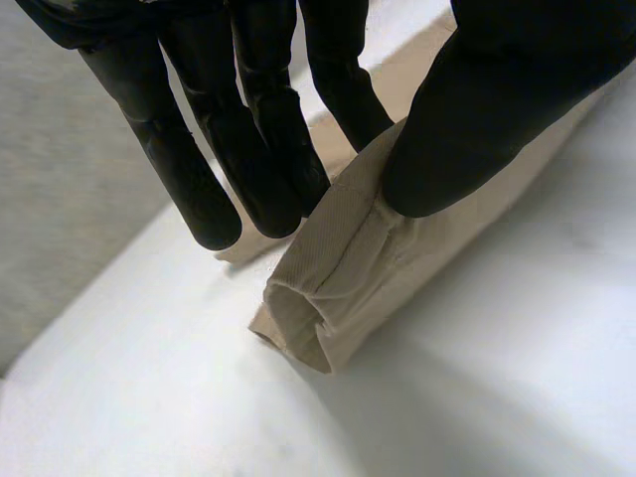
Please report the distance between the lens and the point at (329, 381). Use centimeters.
About 27.4 centimeters from the camera.
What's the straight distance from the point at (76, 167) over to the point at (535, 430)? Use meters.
Roughly 0.727 meters in a straight line.
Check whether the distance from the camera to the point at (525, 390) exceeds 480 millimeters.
no
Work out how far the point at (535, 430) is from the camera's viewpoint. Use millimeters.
That's 192 millimeters.
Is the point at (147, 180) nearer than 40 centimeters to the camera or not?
no
